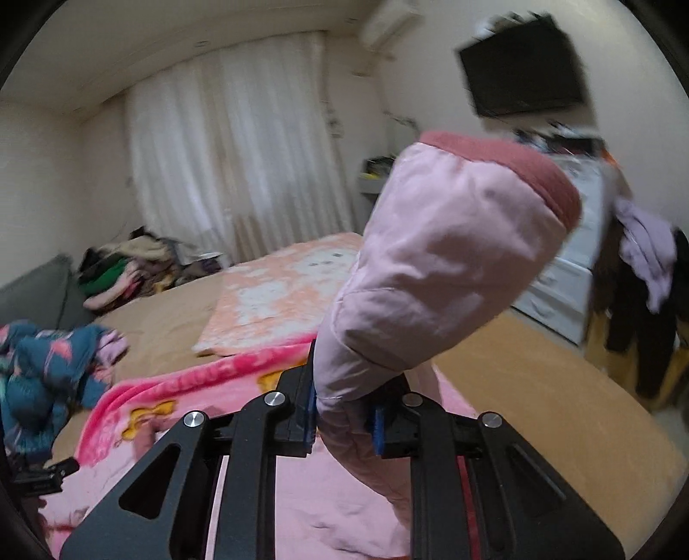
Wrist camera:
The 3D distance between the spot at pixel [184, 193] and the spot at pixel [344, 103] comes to 1.88 meters.
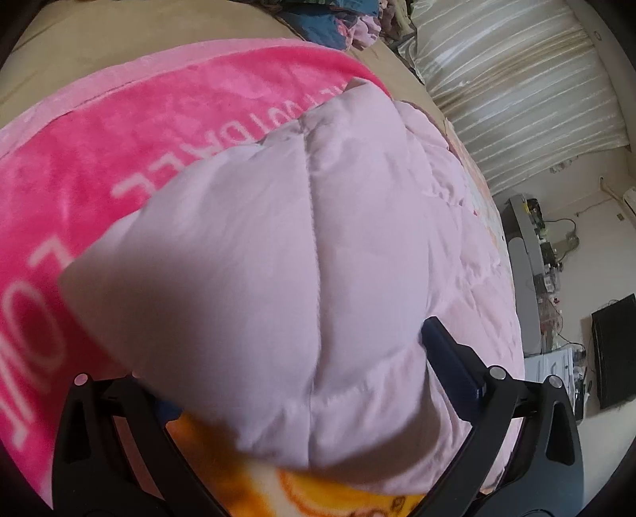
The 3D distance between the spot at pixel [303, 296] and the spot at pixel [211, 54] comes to 0.27 meters.
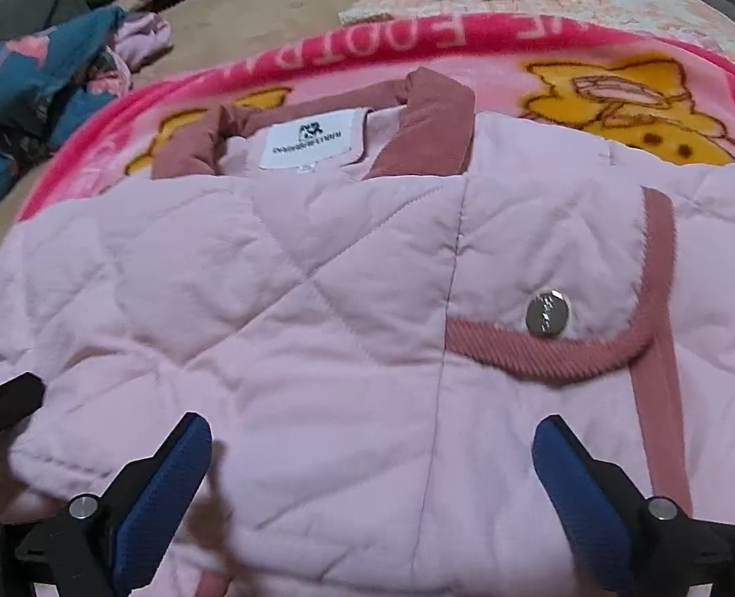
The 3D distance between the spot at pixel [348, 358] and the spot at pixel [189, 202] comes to 0.11 meters.
